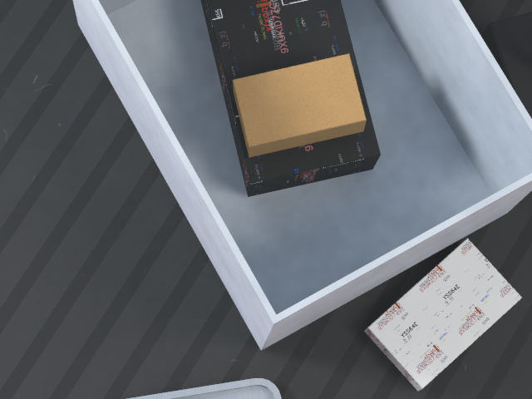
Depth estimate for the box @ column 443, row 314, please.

4.8 feet

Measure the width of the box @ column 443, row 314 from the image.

0.3 feet

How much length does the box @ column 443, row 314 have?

0.5 feet

